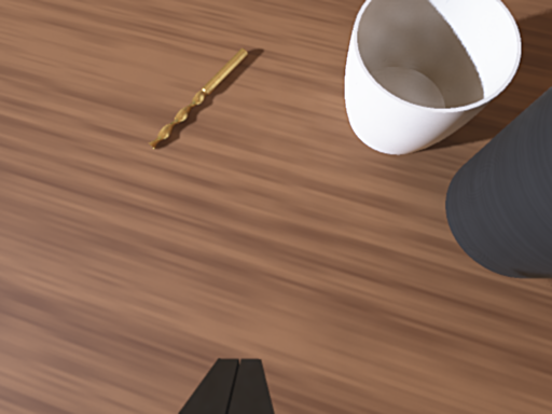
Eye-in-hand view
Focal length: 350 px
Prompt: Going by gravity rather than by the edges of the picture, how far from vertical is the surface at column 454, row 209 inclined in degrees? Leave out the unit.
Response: 3

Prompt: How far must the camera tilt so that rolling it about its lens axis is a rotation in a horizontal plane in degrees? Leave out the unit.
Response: 15

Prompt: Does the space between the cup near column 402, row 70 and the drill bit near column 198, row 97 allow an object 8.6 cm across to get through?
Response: No.

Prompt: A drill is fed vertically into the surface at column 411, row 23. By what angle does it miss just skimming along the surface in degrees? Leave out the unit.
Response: 5

